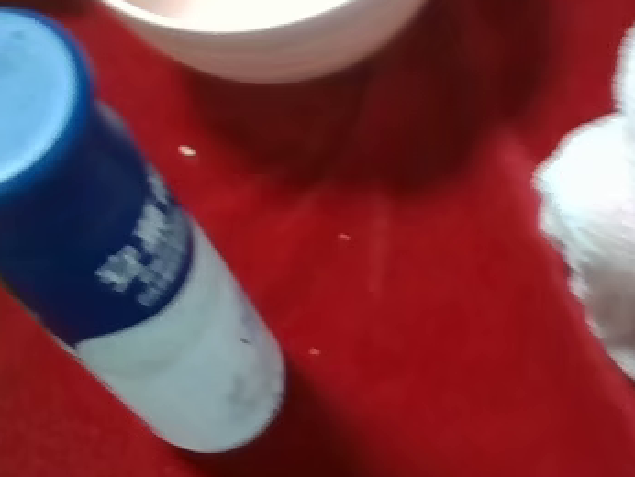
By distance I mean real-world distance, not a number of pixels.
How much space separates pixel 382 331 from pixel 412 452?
43 millimetres

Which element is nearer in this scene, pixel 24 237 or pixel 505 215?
pixel 24 237

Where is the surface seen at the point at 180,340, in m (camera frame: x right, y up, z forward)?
(-0.035, -0.026, 0.291)

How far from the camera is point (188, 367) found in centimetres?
30.2

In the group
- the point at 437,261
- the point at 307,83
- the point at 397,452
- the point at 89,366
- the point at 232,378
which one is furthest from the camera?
the point at 307,83

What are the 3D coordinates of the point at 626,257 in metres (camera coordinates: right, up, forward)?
(0.083, -0.005, 0.297)

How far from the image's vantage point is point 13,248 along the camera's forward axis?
23.5cm

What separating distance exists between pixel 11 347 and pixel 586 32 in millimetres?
235

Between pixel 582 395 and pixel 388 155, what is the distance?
11.3cm

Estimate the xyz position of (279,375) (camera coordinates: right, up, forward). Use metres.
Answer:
(-0.012, -0.044, 0.361)

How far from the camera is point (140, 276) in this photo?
0.26 m

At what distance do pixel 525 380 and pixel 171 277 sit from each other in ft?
0.44

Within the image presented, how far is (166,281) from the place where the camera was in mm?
272

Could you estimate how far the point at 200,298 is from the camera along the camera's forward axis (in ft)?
0.95

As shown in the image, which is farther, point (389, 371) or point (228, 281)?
point (389, 371)

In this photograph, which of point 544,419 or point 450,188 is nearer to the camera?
point 544,419

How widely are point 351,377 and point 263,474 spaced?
0.04 m

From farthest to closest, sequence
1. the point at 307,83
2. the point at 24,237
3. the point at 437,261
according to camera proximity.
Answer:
the point at 307,83, the point at 437,261, the point at 24,237

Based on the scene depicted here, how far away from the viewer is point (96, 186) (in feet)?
0.77

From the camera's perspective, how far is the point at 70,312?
0.26 meters

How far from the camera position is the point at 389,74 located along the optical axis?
41.8 cm

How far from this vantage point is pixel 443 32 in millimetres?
423

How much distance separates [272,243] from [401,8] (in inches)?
3.63
